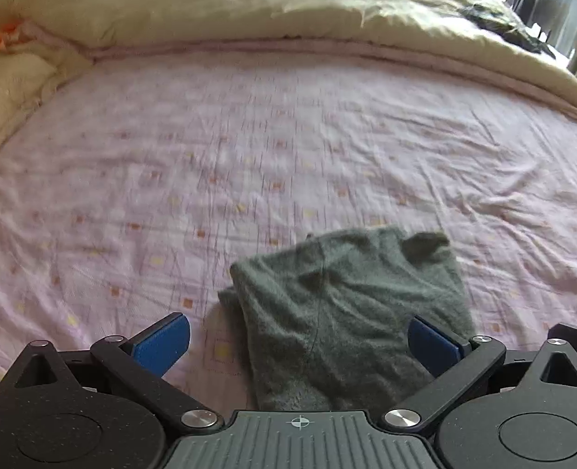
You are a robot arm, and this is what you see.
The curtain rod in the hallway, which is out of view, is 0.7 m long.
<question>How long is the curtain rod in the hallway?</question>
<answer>0.7 m</answer>
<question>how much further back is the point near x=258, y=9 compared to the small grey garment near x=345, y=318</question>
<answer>Roughly 38 centimeters</answer>
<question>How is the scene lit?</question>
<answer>Brightly, with soft, even light.</answer>
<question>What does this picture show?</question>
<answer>A crumpled grey piece of fabric lies on a pale pink patterned sheet, with black gripper parts with blue pads along the bottom edge.</answer>
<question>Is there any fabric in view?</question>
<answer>Yes, there is.</answer>
